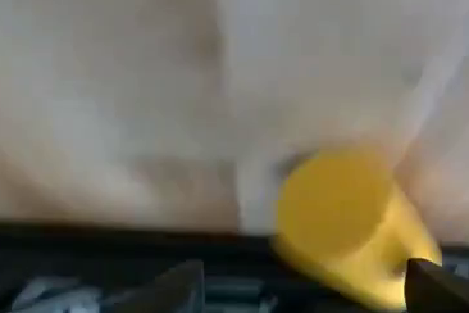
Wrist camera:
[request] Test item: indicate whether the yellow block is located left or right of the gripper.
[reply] Hmm, right.
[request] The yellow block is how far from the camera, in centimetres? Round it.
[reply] About 10 cm.
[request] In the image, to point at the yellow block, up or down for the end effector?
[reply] It has to go up to point at the yellow block.
